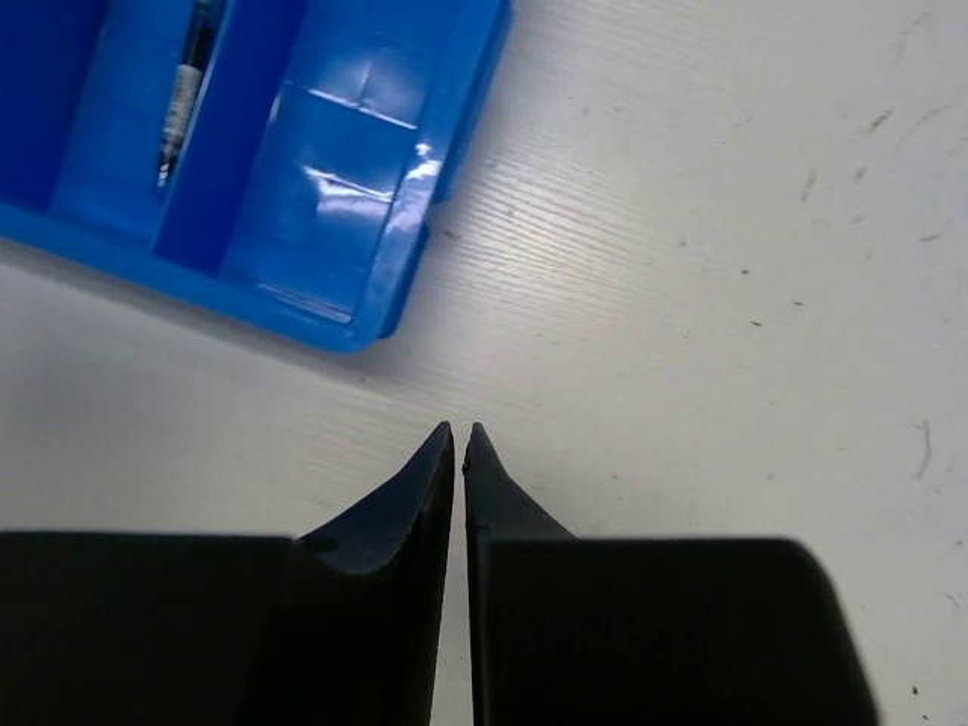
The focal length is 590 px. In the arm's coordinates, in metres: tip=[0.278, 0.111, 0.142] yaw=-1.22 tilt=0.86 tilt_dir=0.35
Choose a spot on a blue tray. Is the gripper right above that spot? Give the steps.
Blue tray: at (338, 114)
Going straight down, the gripper lands at: (471, 399)
Error right in the image ≈ -0.060 m
Error up in the image ≈ 0.130 m
Image right, in the arm's axes = (cos(yaw), sin(yaw)) = (cos(-1.22), sin(-1.22)) = (0.344, -0.939)
Image up, in the arm's axes = (-sin(yaw), cos(yaw)) = (0.939, 0.344)
Move = error right × image right + error up × image up = -0.060 × (0.344, -0.939) + 0.130 × (0.939, 0.344) = (0.101, 0.101) m
Target = tip + move = (0.278, 0.111) + (0.101, 0.101) = (0.379, 0.212) m
Length of the move = √(0.101² + 0.101²) = 0.143 m
Lined up (within 0.02 m)? 0.143 ≥ 0.02, so no
